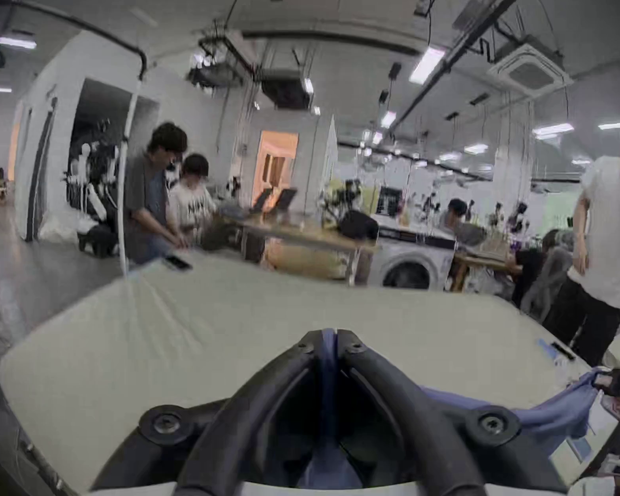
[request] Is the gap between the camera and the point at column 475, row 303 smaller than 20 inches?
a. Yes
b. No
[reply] b.
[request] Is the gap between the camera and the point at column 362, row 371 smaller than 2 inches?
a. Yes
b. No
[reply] b.
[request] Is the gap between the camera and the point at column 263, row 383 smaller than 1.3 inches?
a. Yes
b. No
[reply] b.
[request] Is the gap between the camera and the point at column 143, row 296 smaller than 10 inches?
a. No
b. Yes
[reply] a.
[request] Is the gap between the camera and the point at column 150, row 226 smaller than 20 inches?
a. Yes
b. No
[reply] b.
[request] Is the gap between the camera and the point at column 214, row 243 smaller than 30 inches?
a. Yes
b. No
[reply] b.
